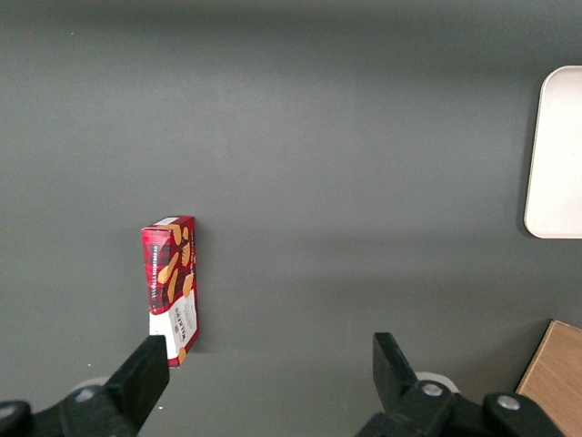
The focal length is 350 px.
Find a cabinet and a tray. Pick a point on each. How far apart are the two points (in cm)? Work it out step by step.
Cabinet: pixel (554, 378), depth ≈ 54.2 cm
Tray: pixel (554, 156), depth ≈ 54.3 cm
Offset in the image plane ≈ 34.3 cm
Depth offset = 54.3 − 54.2 = 0.1 cm
Total distance = √(offset in the image plane² + depth offset²) = √(34.3² + 0.1²) = 34.3 cm
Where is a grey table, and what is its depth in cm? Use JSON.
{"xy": [346, 163], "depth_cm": 54.1}
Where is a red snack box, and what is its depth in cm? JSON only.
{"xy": [172, 275], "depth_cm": 48.4}
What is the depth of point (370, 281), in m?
0.57
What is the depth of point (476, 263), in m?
0.57
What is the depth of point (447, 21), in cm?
51.1
